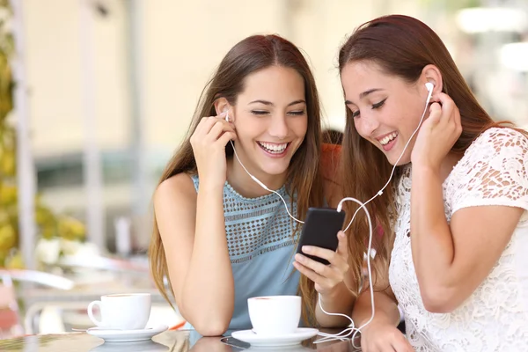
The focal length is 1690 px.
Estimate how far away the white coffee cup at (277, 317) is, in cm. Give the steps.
Edges: (248, 314), (300, 314)
True size ~ 8.8 cm
Size in the image = 300 - 248 = 52 px
Depth = focal length * true size / size in the image = 1690 * 8.8 / 52 = 286.0 cm
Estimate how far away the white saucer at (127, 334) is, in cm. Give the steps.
Edges: (87, 333), (167, 329)
True size ~ 13.9 cm
Size in the image = sqrt((167 - 87)**2 + (333 - 329)**2) = 80 px
Depth = focal length * true size / size in the image = 1690 * 13.9 / 80 = 293.6 cm
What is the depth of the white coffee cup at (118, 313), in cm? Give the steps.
Edges: (87, 311), (150, 311)
True size ~ 11.1 cm
Size in the image = 150 - 87 = 63 px
Depth = focal length * true size / size in the image = 1690 * 11.1 / 63 = 297.8 cm
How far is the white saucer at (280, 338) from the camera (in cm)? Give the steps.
Edges: (231, 336), (317, 334)
True size ~ 14.4 cm
Size in the image = sqrt((317 - 231)**2 + (336 - 334)**2) = 86 px
Depth = focal length * true size / size in the image = 1690 * 14.4 / 86 = 283.0 cm
